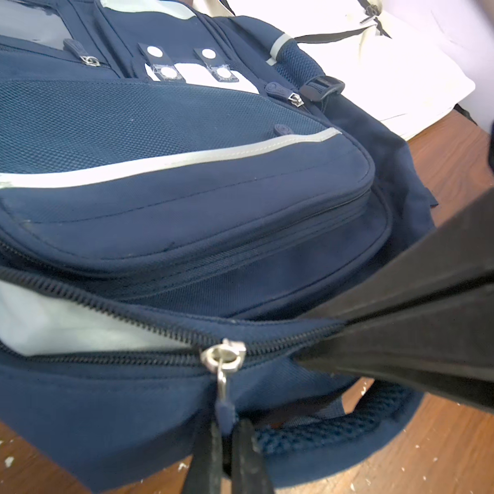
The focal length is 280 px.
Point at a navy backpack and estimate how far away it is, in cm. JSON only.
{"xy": [113, 184], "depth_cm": 12.6}
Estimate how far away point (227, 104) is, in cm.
18.9
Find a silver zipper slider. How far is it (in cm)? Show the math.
Pixel: (223, 357)
Edges: (200, 358), (232, 372)
Size in the image = √((232 − 200)² + (372 − 358)²) = 35 px
Real size ≈ 1.0 cm
Depth = focal length × real size ÷ size in the image = 280 × 1.0 ÷ 35 = 8.0 cm
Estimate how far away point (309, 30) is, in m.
0.36
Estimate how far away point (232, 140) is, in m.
0.17
